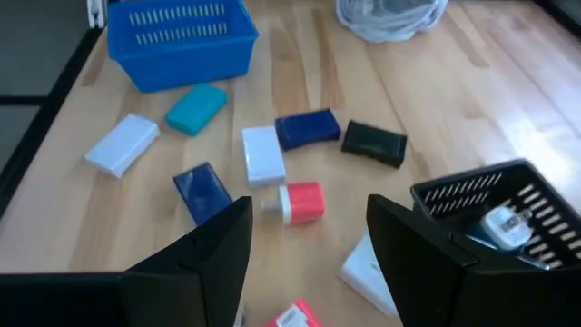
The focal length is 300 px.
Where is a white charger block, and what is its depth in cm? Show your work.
Pixel: (112, 155)
Opposite edges: (100, 169), (146, 118)
Size in the image = √((146 − 100)² + (169 − 118)²) = 69 px
Actual size ≈ 6.5 cm
Depth = focal length × actual size / size in the image = 300 × 6.5 / 69 = 28.3 cm
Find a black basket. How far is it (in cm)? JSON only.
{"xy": [455, 199], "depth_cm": 24.9}
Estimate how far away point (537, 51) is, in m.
0.440
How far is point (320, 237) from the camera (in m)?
0.249
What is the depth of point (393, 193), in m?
0.279
